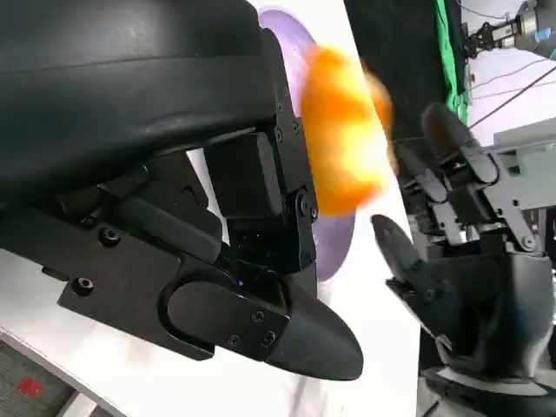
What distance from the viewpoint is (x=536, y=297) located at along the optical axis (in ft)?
0.56

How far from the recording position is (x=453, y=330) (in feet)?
0.63

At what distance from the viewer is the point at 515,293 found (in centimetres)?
17.0

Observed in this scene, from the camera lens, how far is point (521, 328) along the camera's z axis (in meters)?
0.17

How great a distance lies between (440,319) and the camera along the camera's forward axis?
0.19m

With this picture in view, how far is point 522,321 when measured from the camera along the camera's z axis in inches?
6.66
